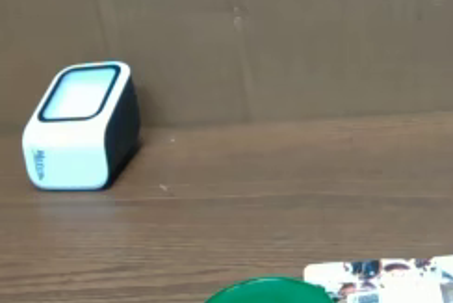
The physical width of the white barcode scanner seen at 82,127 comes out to 11.3cm.
